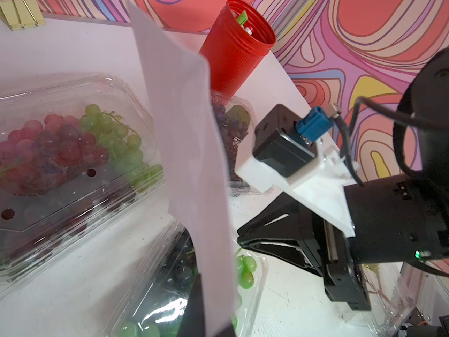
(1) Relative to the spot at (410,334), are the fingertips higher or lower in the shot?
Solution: Higher.
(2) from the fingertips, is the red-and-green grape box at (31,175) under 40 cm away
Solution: Yes.
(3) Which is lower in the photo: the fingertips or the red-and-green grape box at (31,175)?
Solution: The fingertips.
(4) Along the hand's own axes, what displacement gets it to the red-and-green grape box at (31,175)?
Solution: Left by 16.3 cm, down by 2.7 cm and forward by 12.6 cm.
